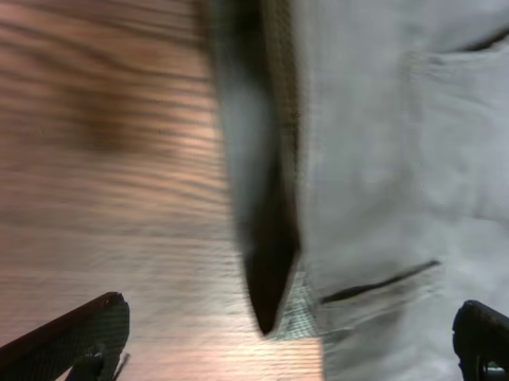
[request] how far ahead along the gripper direction is the grey garment near [463, 204]
Options: 167 mm | 93 mm
[reply] 93 mm
[request] Could you tell me how far to the left or right the grey garment near [463, 204] is from the fingers?
Options: left by 92 mm | right by 92 mm
[reply] right by 92 mm
